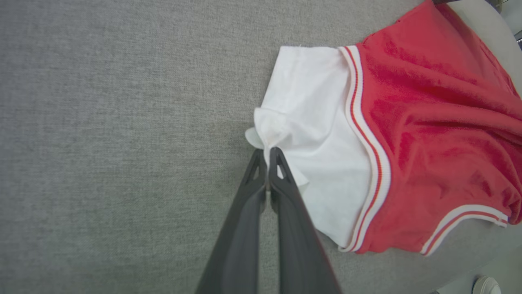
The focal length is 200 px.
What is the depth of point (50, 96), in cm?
10.2
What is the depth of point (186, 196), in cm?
11.6
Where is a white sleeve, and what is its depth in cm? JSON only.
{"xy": [310, 123], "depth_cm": 14.2}
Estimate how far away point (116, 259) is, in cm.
10.2
